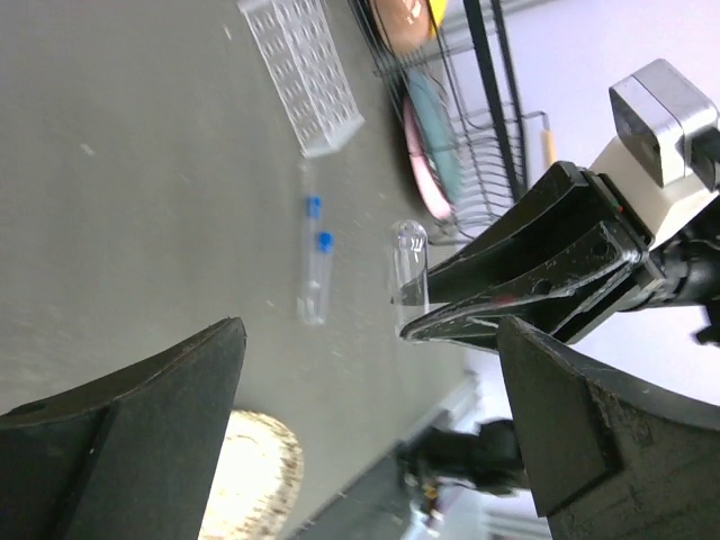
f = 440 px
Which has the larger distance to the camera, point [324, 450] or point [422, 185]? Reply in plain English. In terms of distance to the camera, between point [324, 450] and point [422, 185] the larger belongs to point [422, 185].
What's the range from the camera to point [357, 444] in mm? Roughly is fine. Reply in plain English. Point [357, 444] has a depth from the camera of 462mm.
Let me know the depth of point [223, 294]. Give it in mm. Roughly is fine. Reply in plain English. Looking through the camera, point [223, 294] is about 311mm away.
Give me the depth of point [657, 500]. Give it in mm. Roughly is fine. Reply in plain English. The distance between the lens and point [657, 500] is 66mm.
